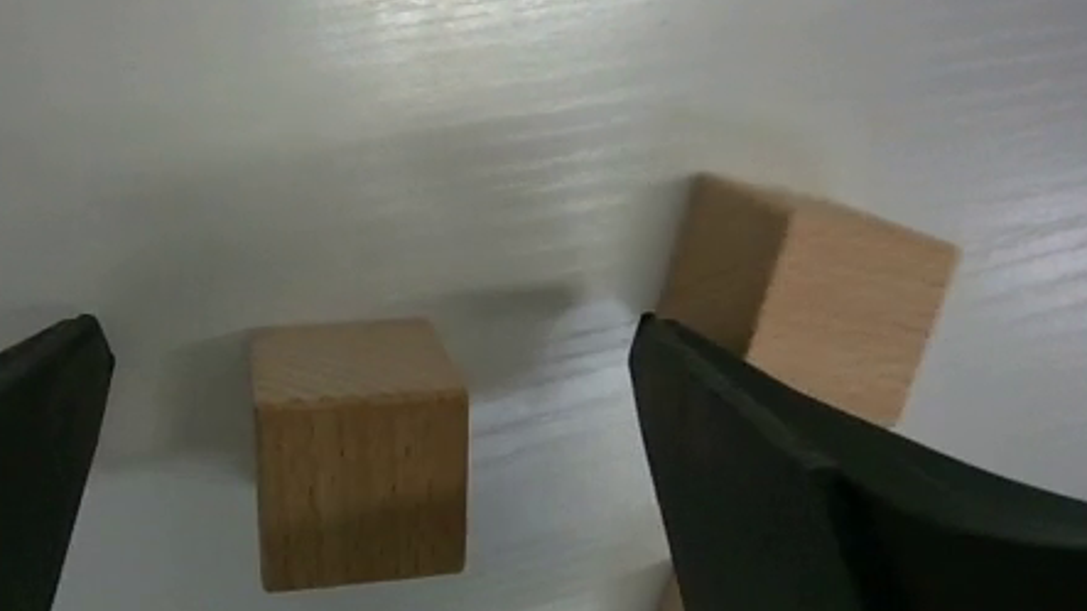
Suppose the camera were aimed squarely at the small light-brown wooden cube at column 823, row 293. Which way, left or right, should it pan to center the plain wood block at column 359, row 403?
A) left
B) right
A)

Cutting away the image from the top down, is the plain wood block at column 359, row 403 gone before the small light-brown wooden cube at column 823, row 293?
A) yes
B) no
B)

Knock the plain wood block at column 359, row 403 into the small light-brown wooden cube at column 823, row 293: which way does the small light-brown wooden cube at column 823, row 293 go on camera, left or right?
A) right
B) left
A)

